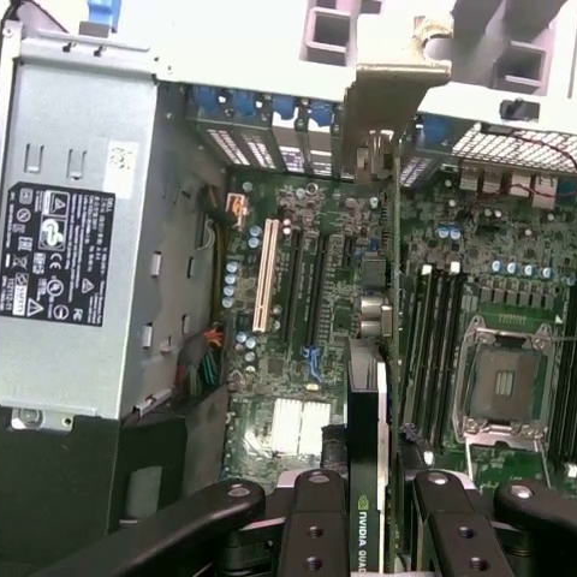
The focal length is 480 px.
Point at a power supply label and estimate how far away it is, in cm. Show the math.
Position in the image: (55, 241)
Endpoints: (48, 320), (62, 187)
Span in pixels = √((62 - 48)² + (320 - 187)²) = 134 px
Physical span ≈ 6.4 cm
Distance = focal length × physical span / span in pixels = 480 × 6.4 / 134 = 22.9 cm
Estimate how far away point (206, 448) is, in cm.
30.5
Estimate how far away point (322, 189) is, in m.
0.374
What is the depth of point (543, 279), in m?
0.379
